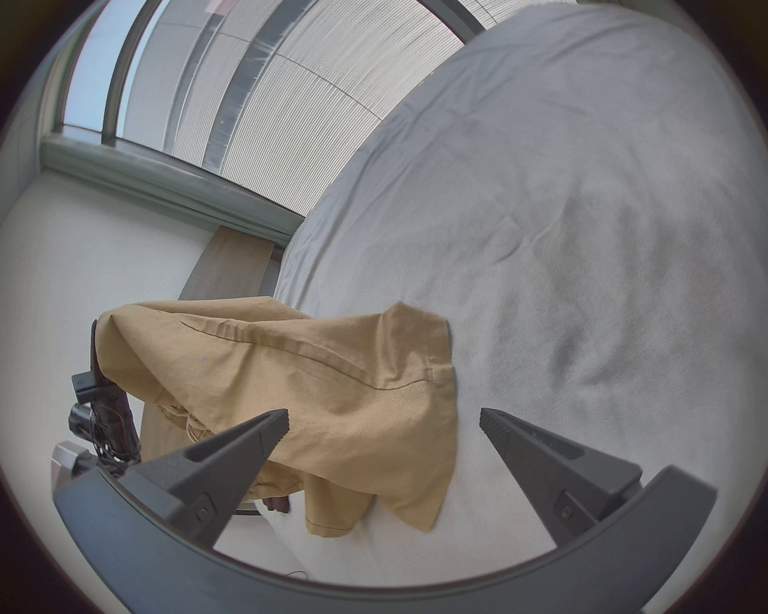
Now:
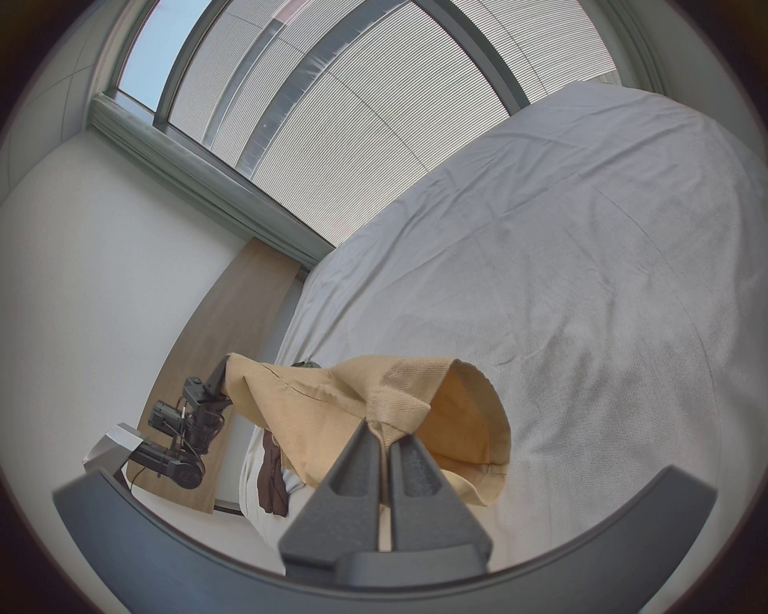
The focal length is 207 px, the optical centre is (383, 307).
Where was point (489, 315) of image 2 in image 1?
[471, 205]
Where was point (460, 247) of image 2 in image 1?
[424, 156]
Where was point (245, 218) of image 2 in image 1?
[207, 208]
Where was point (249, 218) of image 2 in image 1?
[211, 206]
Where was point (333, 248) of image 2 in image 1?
[303, 219]
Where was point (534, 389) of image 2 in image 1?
[563, 280]
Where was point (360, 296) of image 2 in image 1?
[327, 249]
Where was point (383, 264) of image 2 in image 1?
[347, 208]
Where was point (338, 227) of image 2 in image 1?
[307, 198]
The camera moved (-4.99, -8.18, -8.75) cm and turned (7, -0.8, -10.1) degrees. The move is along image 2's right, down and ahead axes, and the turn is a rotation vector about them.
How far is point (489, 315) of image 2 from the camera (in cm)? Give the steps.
Match in image 1: (471, 205)
Lens distortion: too large to triangulate
Depth by eye: about 30.8 cm
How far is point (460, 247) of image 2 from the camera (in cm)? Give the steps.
Match in image 1: (424, 156)
Lens distortion: too large to triangulate
Depth by eye: about 44.1 cm
